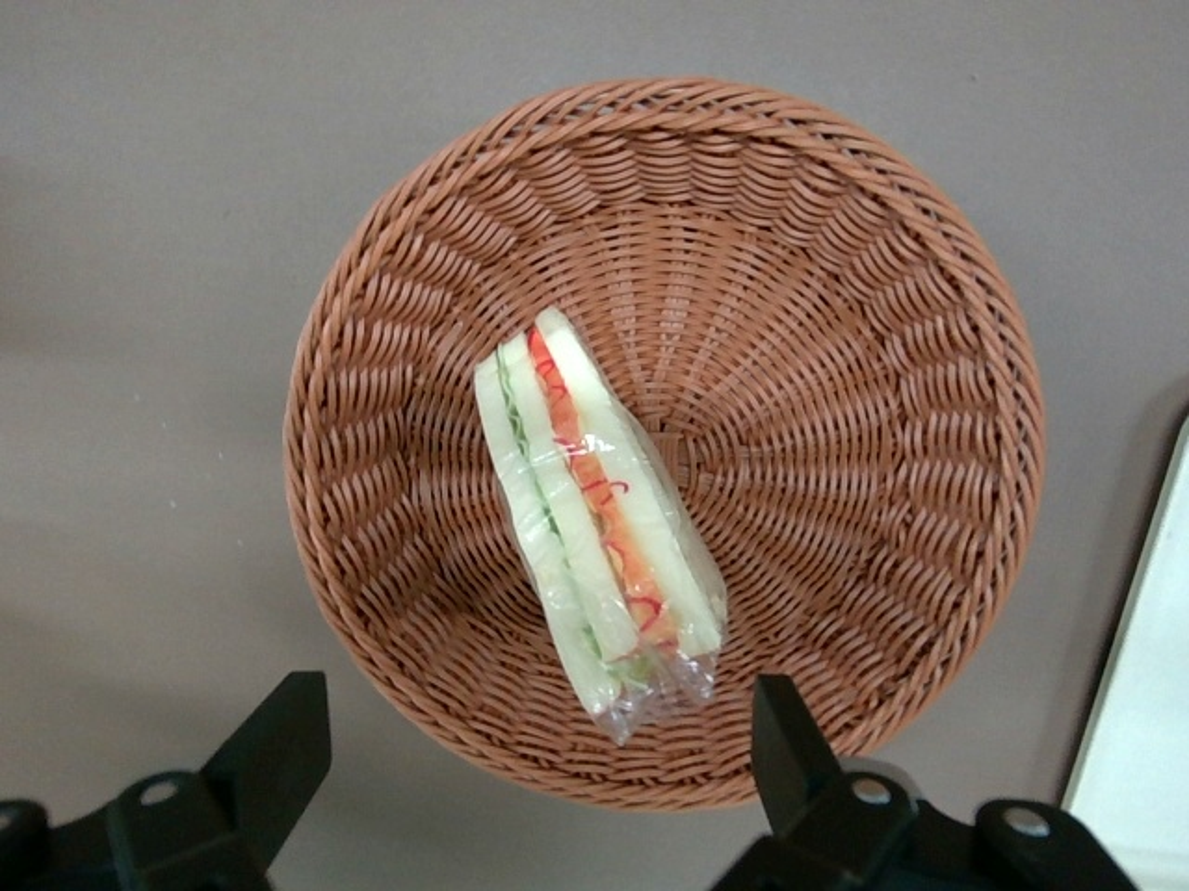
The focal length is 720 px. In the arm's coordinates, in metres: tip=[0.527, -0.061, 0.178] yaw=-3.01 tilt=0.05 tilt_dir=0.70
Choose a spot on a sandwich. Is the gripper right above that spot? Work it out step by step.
Sandwich: at (595, 522)
Spot straight below the gripper: (569, 577)
Error right in the picture ≈ 0.008 m
Error up in the picture ≈ 0.015 m
Picture right, in the arm's axes = (cos(yaw), sin(yaw)) = (cos(-3.01), sin(-3.01)) = (-0.991, -0.131)
Picture up, in the arm's axes = (-sin(yaw), cos(yaw)) = (0.131, -0.991)
Move = error right · picture right + error up · picture up = 0.008 · (-0.991, -0.131) + 0.015 · (0.131, -0.991) = (-0.006, -0.016) m
New position = tip + move = (0.527, -0.061) + (-0.006, -0.016) = (0.521, -0.077) m
Distance to move = √((-0.006)² + (-0.016)²) = 0.017 m
Lined up (within 0.02 m)? 0.017 < 0.02, so yes
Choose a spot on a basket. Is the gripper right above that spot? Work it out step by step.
Basket: at (836, 411)
Spot straight below the gripper: (569, 577)
Error right in the picture ≈ 0.108 m
Error up in the picture ≈ 0.041 m
Picture right, in the arm's axes = (cos(yaw), sin(yaw)) = (cos(-3.01), sin(-3.01)) = (-0.991, -0.131)
Picture up, in the arm's axes = (-sin(yaw), cos(yaw)) = (0.131, -0.991)
Move = error right · picture right + error up · picture up = 0.108 · (-0.991, -0.131) + 0.041 · (0.131, -0.991) = (-0.102, -0.055) m
New position = tip + move = (0.527, -0.061) + (-0.102, -0.055) = (0.425, -0.116) m
Distance to move = √((-0.102)² + (-0.055)²) = 0.116 m
Lined up (within 0.02 m)? 0.116 ≥ 0.02, so no
